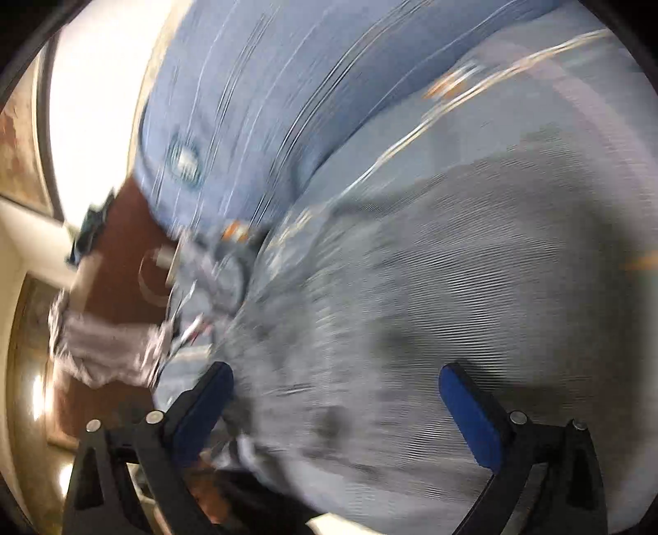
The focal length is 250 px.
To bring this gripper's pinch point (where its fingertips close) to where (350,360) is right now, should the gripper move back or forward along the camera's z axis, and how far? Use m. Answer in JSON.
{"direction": "forward", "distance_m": 0.040}

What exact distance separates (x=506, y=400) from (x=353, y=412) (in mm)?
100

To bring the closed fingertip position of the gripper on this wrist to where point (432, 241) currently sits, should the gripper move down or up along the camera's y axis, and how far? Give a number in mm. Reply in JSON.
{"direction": "up", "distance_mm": 64}

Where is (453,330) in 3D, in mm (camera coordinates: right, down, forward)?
(63, 21, 117)

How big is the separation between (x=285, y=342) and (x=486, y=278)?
188mm

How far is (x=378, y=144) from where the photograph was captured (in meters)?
0.282

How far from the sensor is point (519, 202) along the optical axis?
0.098 metres

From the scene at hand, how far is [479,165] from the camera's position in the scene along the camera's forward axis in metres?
0.120

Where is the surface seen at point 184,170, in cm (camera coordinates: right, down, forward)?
(-33.7, -27.5, 47.5)

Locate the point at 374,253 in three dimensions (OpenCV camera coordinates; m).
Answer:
(0.032, -0.025, 0.180)

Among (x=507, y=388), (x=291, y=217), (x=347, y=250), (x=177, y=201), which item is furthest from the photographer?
(x=177, y=201)

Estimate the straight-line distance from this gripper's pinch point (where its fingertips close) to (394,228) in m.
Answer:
0.098

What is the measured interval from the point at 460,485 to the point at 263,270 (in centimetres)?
46.1

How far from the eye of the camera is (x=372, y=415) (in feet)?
0.470

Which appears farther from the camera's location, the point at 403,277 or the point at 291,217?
the point at 291,217

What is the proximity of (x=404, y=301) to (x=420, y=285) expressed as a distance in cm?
1.3

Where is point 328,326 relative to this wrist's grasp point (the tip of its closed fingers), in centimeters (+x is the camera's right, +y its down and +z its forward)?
(-0.2, -0.7, 7.1)

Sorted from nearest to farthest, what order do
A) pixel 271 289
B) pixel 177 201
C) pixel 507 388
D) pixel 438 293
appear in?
pixel 507 388 < pixel 438 293 < pixel 271 289 < pixel 177 201

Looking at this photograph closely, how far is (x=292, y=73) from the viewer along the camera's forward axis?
11.36 inches

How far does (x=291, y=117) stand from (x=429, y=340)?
40.9 centimetres

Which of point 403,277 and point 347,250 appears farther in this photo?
point 347,250

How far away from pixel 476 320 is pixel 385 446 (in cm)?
9.1

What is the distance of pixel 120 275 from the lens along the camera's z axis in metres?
0.597

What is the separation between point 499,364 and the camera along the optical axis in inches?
3.70

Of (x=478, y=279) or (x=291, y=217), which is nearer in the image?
(x=478, y=279)

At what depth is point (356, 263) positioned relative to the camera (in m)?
0.194

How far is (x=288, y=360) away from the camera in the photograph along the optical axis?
9.02 inches
